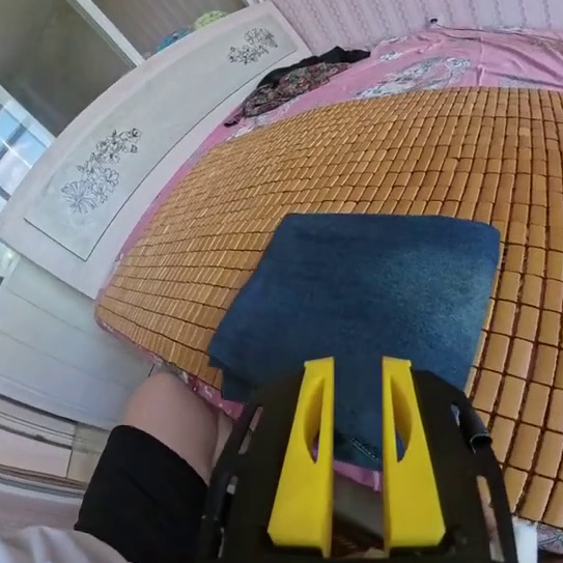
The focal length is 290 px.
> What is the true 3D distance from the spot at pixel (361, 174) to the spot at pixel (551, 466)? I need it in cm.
Straight line: 51.4cm.
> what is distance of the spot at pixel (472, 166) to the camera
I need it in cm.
38.6cm from the camera.
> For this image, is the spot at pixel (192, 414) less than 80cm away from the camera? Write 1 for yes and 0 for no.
1
